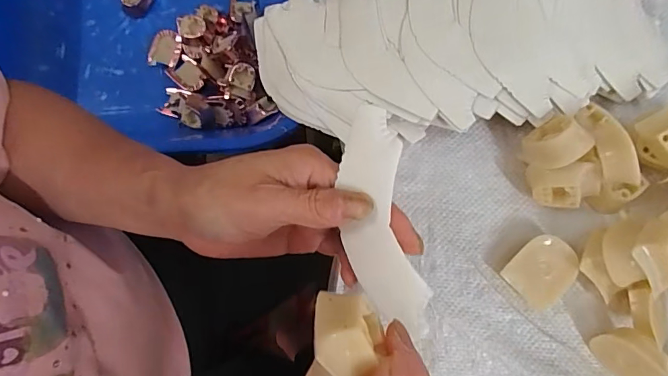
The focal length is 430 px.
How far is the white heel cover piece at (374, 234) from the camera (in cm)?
21.9
